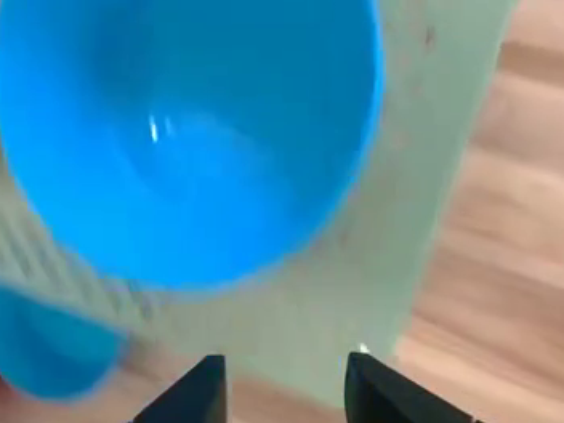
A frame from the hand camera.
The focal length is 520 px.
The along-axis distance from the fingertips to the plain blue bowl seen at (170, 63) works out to 9 centimeters.
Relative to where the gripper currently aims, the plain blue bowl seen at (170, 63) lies 3 centimeters to the left and 7 centimeters up.
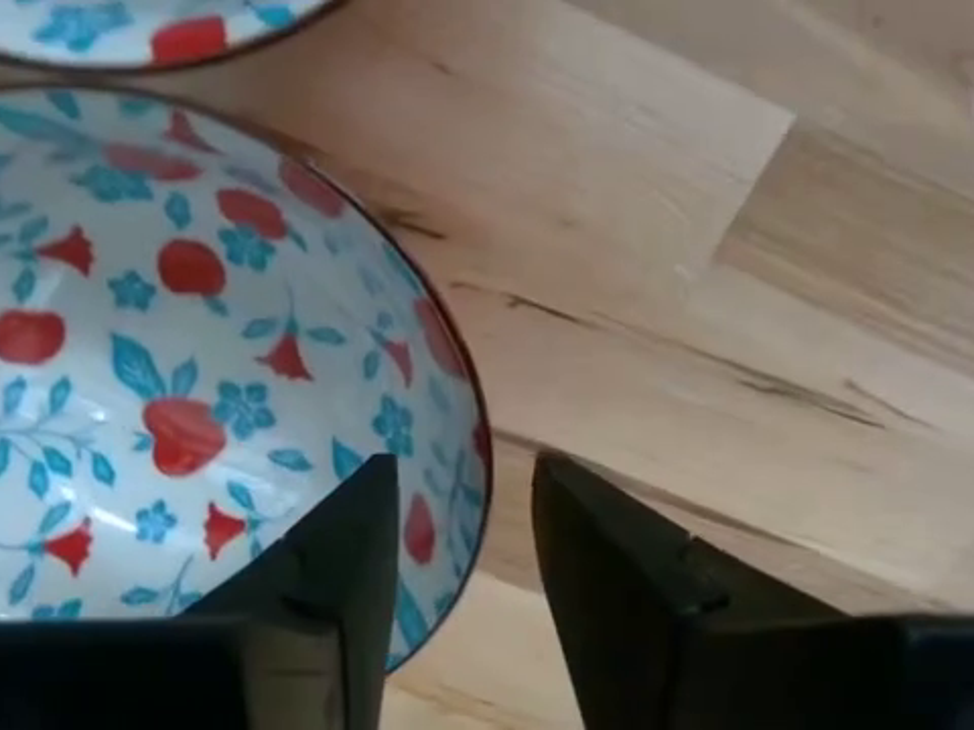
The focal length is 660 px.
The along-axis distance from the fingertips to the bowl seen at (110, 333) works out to 3 centimeters.
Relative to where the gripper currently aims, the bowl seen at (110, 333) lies 7 centimeters to the left and 1 centimeter up.
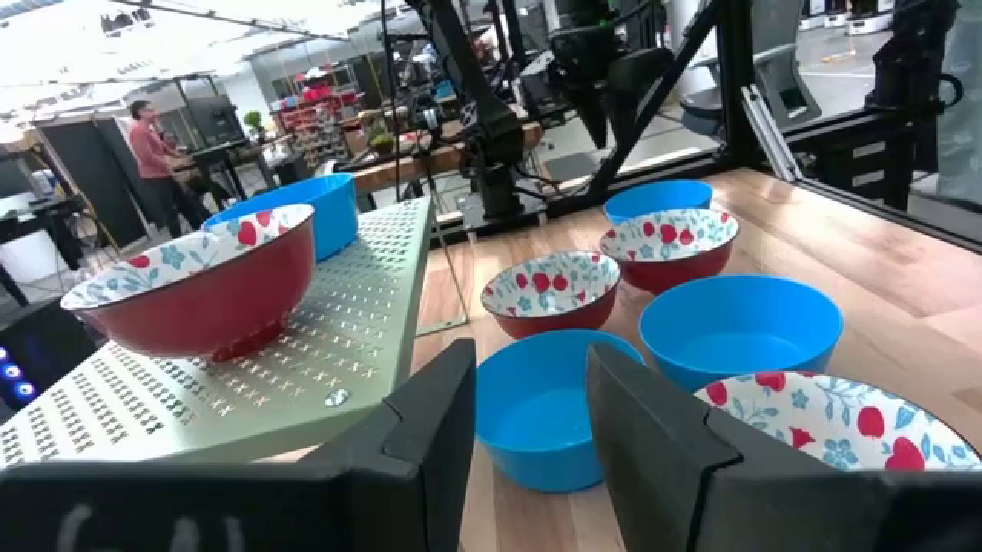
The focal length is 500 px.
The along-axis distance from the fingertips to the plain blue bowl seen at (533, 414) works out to 21 centimeters.
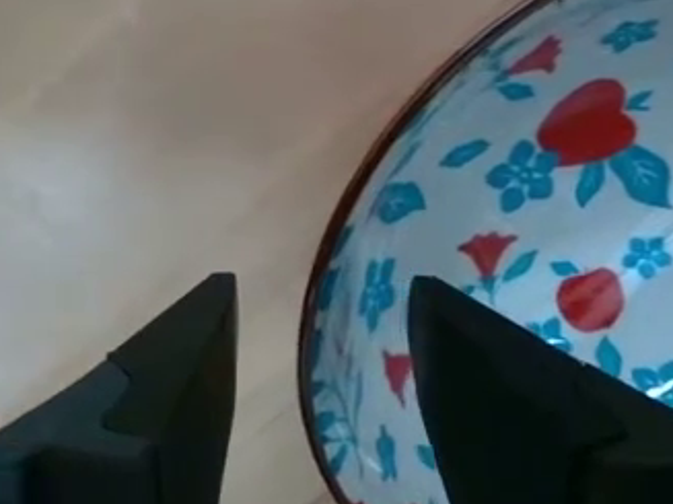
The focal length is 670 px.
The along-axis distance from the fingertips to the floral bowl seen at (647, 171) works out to 4 centimeters.
